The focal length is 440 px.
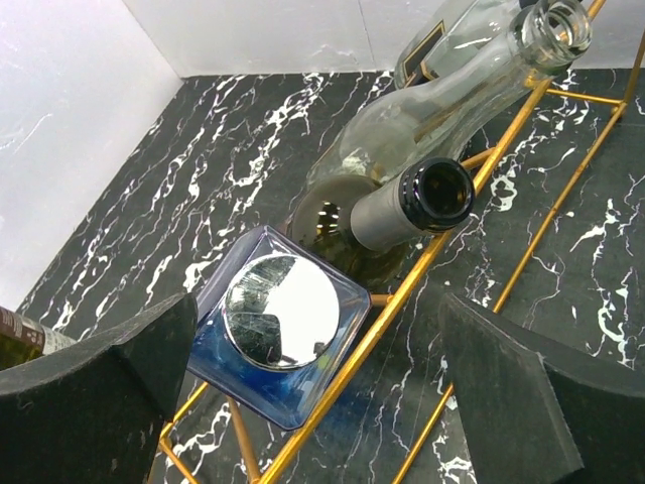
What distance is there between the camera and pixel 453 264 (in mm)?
403

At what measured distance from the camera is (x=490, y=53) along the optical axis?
20.5 centimetres

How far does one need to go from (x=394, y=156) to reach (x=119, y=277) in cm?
43.0

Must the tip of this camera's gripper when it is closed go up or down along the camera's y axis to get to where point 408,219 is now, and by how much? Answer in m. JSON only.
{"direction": "up", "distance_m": 0.028}

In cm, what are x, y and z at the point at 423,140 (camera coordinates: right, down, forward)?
(5.8, -5.8, 25.2)

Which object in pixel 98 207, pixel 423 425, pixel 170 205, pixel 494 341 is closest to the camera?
pixel 494 341

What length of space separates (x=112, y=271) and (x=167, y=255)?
85 mm

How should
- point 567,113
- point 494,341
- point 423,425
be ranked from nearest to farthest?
point 494,341 < point 423,425 < point 567,113

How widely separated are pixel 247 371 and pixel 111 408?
66mm

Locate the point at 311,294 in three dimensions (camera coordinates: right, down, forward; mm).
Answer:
(-4, 19, 159)

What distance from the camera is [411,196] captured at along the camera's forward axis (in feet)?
0.532

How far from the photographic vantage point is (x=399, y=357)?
1.224 ft

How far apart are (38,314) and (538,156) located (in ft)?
2.066

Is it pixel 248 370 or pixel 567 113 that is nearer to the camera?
pixel 248 370

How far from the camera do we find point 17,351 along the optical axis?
1.274 feet

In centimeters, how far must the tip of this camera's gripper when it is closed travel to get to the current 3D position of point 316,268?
1.7

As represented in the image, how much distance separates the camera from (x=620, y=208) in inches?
14.83

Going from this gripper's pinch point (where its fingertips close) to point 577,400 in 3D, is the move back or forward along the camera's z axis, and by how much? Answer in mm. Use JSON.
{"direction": "back", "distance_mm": 79}

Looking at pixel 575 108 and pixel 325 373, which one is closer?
pixel 325 373

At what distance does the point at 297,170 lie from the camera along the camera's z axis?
54.3 centimetres

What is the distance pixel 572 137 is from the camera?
432mm

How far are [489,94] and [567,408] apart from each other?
0.590 feet

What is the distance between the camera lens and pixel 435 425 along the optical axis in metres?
0.334

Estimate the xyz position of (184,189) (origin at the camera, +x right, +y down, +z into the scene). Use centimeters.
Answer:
(-19.0, -7.3, 60.3)

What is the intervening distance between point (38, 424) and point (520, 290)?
1.209 feet

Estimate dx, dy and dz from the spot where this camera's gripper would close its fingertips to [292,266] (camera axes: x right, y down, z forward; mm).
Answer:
(-3, -10, 12)
